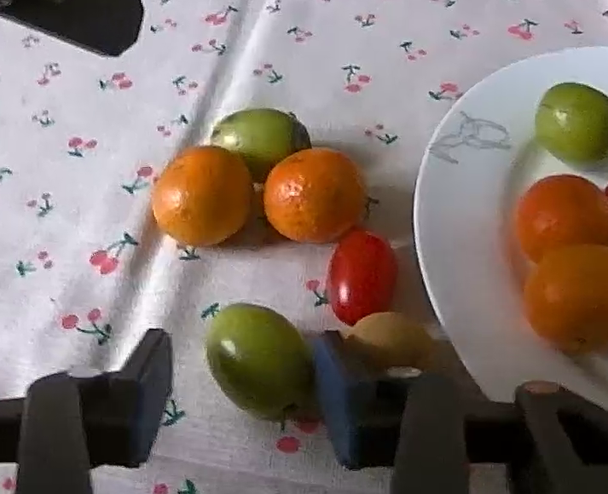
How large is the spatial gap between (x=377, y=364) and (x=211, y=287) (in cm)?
7.4

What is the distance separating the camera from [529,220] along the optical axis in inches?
7.25

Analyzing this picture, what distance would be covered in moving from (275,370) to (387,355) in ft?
0.094

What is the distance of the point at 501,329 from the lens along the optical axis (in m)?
0.174

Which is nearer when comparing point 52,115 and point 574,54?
point 574,54

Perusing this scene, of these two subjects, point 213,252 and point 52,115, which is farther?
point 52,115

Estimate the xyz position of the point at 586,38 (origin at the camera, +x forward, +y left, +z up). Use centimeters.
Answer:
(28.0, -14.2, 9.9)

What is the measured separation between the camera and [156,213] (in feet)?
0.675

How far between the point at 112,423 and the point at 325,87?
205mm

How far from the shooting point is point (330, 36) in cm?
28.9

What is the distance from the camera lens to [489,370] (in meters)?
0.163

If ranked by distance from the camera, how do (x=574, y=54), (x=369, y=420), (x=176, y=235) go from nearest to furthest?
1. (x=369, y=420)
2. (x=176, y=235)
3. (x=574, y=54)

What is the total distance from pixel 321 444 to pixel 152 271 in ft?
0.272

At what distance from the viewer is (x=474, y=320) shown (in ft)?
0.572

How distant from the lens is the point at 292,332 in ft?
0.548

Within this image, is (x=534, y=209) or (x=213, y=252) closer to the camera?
(x=534, y=209)

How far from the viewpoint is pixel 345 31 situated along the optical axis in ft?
0.954

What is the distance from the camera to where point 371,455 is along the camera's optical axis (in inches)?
3.79

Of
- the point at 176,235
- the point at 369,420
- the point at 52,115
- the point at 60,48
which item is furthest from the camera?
the point at 60,48

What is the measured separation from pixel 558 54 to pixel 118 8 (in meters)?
0.193

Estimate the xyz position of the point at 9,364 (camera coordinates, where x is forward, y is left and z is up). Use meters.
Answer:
(0.188, 0.094, -0.040)

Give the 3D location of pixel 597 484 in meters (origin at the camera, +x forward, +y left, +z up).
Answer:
(0.064, -0.034, -0.028)
